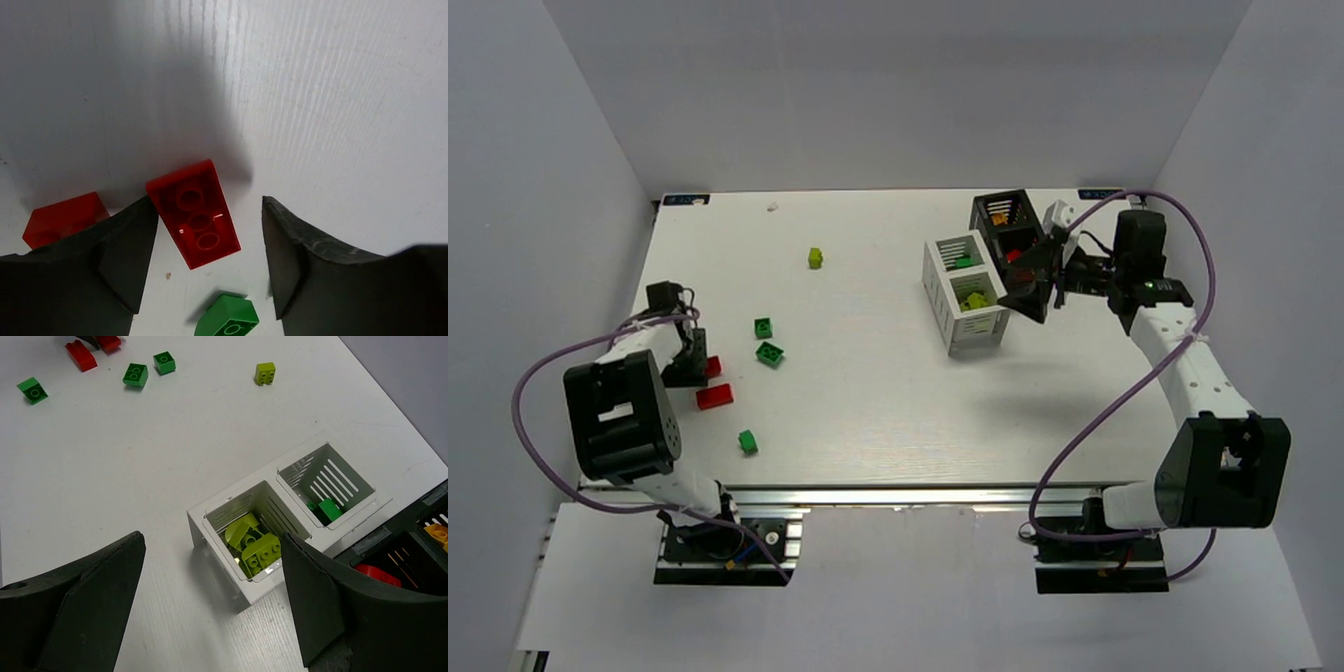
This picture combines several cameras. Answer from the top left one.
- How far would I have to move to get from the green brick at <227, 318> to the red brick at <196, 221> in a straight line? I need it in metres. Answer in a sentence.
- The actual distance between the green brick at <227, 318> and the red brick at <196, 221> is close to 0.101 m.
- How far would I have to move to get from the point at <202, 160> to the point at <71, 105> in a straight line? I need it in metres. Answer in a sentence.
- The actual distance between the point at <202, 160> and the point at <71, 105> is close to 0.065 m.
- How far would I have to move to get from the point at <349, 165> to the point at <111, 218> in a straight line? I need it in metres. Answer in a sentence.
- The actual distance between the point at <349, 165> and the point at <111, 218> is close to 0.147 m.
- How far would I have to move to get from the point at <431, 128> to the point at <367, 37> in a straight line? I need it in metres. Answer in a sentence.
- The actual distance between the point at <431, 128> and the point at <367, 37> is close to 0.090 m.
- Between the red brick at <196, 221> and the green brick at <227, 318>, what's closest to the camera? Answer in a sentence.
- Depth-wise, of the red brick at <196, 221> and the green brick at <227, 318>, the nearer is the red brick.
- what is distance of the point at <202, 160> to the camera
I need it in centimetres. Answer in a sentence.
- The z-distance from the camera to the point at <202, 160> is 14.5 cm.
